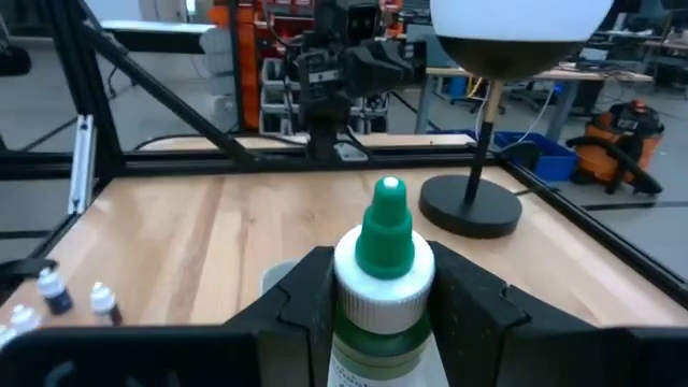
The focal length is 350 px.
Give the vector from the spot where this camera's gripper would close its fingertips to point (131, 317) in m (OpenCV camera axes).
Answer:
(-0.221, 0.102, 0.233)

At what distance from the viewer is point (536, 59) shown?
391mm

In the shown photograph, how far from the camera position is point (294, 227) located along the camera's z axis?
0.49m

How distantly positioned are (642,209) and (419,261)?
2.95 m

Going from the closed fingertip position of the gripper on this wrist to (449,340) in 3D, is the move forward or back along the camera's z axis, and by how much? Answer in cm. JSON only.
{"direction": "back", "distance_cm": 2.6}

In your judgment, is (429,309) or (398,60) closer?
(429,309)

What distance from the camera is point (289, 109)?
2168 mm

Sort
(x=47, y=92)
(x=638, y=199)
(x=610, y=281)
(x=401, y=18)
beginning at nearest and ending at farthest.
(x=610, y=281)
(x=401, y=18)
(x=638, y=199)
(x=47, y=92)

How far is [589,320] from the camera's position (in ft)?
1.21

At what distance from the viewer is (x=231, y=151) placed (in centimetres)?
60.1

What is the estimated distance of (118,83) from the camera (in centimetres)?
415.0

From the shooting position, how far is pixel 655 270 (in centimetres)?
42.8

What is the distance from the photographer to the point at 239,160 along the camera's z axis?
612mm

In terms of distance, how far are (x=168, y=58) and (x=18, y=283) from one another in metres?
4.67

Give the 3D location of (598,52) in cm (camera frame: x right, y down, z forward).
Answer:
(214.2, -121.5, 293.9)

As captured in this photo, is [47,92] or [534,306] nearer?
[534,306]

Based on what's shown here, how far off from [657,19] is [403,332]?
6183 millimetres

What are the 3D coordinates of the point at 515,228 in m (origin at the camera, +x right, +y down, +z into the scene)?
(0.246, 0.048, 0.504)

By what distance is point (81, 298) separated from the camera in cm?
36.0

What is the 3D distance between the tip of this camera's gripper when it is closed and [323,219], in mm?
404

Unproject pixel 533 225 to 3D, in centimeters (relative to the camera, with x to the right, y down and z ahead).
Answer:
(28.4, 4.5, 52.5)

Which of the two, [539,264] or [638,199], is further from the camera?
[638,199]

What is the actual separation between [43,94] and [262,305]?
4429 millimetres

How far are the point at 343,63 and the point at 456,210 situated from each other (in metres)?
0.26

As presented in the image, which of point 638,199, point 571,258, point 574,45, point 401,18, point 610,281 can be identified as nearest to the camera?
point 574,45

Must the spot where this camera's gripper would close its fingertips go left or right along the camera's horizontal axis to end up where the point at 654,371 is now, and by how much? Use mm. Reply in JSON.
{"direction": "right", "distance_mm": 22}

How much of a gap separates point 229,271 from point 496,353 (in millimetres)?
384
